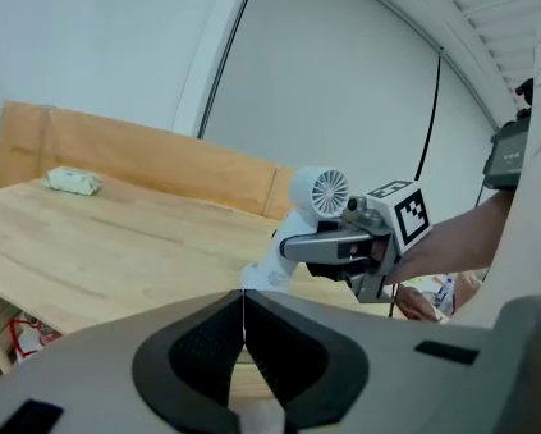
Can you tell me whether pixel x=279, y=260 or pixel x=229, y=26 is closer to the camera?
pixel x=279, y=260
Could you estimate how far pixel x=351, y=108 is from the camera in centimetres?
119.2 cm
In this picture, how far from the camera is pixel x=187, y=168 in centimetres?
79.0 cm
Depth-wise, which is further back, pixel x=386, y=231 or pixel x=157, y=186?
pixel x=157, y=186
Could you estimate how far pixel x=244, y=234 is from the camera in centimetres?
65.7 cm
Measure pixel x=244, y=234 to pixel x=351, y=108, straight line. Give it in centimetres.
116.5 cm
